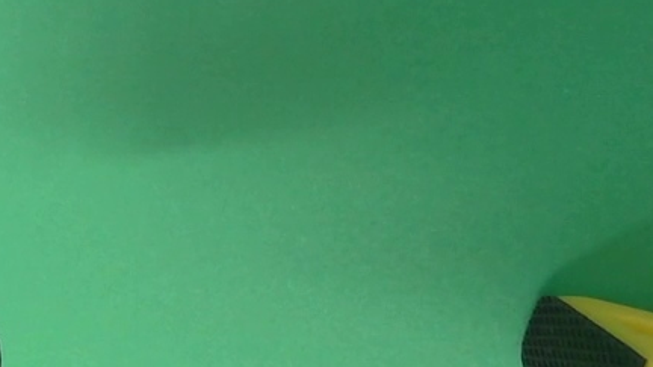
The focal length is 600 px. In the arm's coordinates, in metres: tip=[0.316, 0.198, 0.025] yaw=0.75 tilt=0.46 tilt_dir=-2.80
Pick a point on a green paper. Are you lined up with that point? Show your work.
Green paper: at (340, 35)
Going straight down, the gripper lands at: (302, 273)
Offset right in the image ≈ 0.006 m
Offset up in the image ≈ 0.043 m
Image right, in the arm's axes = (cos(yaw), sin(yaw)) = (cos(0.75), sin(0.75)) = (0.732, 0.682)
Image up, in the arm's axes = (-sin(yaw), cos(yaw)) = (-0.682, 0.732)
Move = offset right × image right + offset up × image up = 0.006 × (0.732, 0.682) + 0.043 × (-0.682, 0.732) = (-0.025, 0.036) m
Goal = tip + move = (0.316, 0.198) + (-0.025, 0.036) = (0.291, 0.234) m
Distance to move = √((-0.025)² + 0.036²) = 0.044 m
Lined up (within 0.02 m)? 0.044 ≥ 0.02, so no
